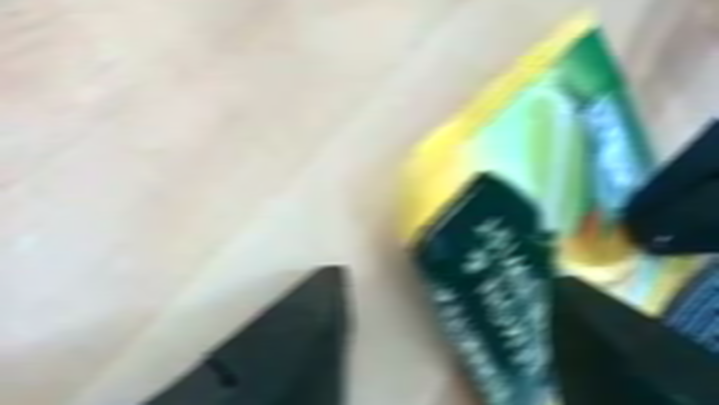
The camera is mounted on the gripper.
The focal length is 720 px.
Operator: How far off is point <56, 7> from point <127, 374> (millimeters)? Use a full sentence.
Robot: The straight-line distance between point <127, 374> and point <56, 7> is 47 mm.
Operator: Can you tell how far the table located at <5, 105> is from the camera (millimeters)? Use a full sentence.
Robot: The camera is separated from the table located at <5, 105> by 88 mm.
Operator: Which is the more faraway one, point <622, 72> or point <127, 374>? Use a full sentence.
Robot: Checking point <622, 72> against point <127, 374>, the farther from the camera turns out to be point <622, 72>.
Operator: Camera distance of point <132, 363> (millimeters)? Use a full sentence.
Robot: Measured from the camera, point <132, 363> is 93 mm away.
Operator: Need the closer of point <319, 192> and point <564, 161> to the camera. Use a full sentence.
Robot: Checking point <319, 192> against point <564, 161>, the one with less depth is point <319, 192>.
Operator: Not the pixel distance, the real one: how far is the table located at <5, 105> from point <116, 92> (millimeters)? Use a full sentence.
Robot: The distance separating the table located at <5, 105> and point <116, 92> is roughly 14 mm.
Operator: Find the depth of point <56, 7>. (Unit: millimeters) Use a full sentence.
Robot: The range from the camera to point <56, 7> is 92 mm.
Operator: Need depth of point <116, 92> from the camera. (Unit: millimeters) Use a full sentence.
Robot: Point <116, 92> appears at a camera distance of 96 mm.
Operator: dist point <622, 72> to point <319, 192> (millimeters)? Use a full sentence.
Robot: The distance of point <622, 72> from point <319, 192> is about 88 mm.
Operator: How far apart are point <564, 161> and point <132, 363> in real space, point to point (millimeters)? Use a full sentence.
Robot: Point <132, 363> lies at a distance from point <564, 161> of about 88 mm.
